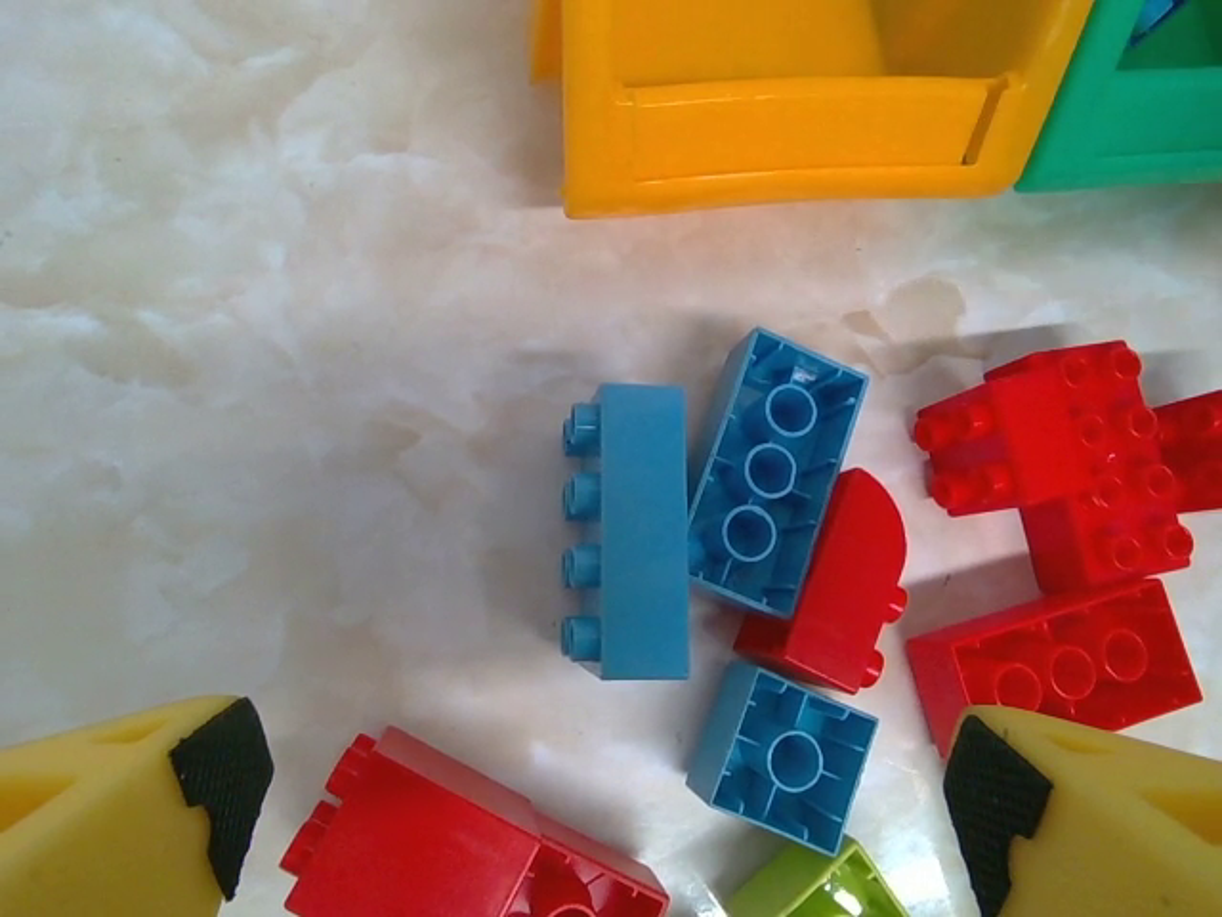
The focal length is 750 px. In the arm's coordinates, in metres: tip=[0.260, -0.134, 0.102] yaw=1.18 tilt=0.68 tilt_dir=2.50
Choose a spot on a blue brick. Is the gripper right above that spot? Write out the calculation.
Blue brick: pixel (625, 495)
Where the gripper would land: (527, 680)
Offset right in the image ≈ 0.017 m
Offset up in the image ≈ 0.040 m
Image right, in the arm's axes = (cos(yaw), sin(yaw)) = (cos(1.18), sin(1.18)) = (0.381, 0.925)
Image up, in the arm's axes = (-sin(yaw), cos(yaw)) = (-0.925, 0.381)
Move = offset right · image right + offset up · image up = 0.017 · (0.381, 0.925) + 0.040 · (-0.925, 0.381) = (-0.031, 0.031) m
Goal = tip + move = (0.260, -0.134) + (-0.031, 0.031) = (0.229, -0.103) m
Length of the move = √((-0.031)² + 0.031²) = 0.044 m
Lined up (within 0.02 m)? 0.044 ≥ 0.02, so no
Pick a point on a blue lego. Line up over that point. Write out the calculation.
Blue lego: pixel (783, 415)
Where the gripper would land: (527, 680)
Offset right in the image ≈ 0.061 m
Offset up in the image ≈ 0.065 m
Image right, in the arm's axes = (cos(yaw), sin(yaw)) = (cos(1.18), sin(1.18)) = (0.381, 0.925)
Image up, in the arm's axes = (-sin(yaw), cos(yaw)) = (-0.925, 0.381)
Move = offset right · image right + offset up · image up = 0.061 · (0.381, 0.925) + 0.065 · (-0.925, 0.381) = (-0.037, 0.081) m
Goal = tip + move = (0.260, -0.134) + (-0.037, 0.081) = (0.223, -0.053) m
Length of the move = √((-0.037)² + 0.081²) = 0.089 m
Lined up already (within 0.02 m)? 0.089 ≥ 0.02, so no
